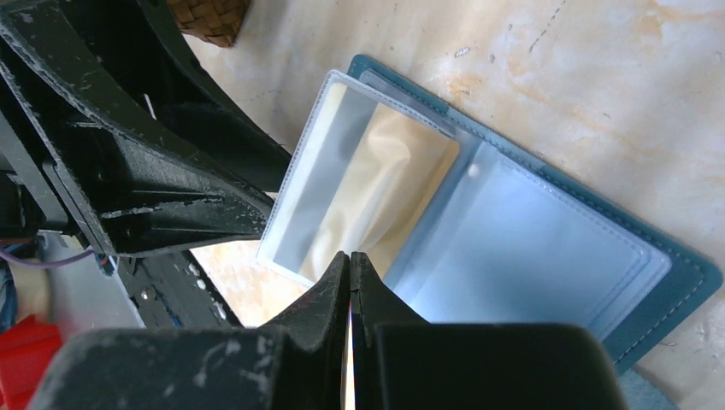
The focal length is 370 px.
The camera sees pixel column 487, row 301 at a depth of 13.9 cm.
The camera sees pixel column 57, row 307 at a depth of 60.6 cm.
The camera sees pixel column 126, row 166 at a depth of 14.9 cm.
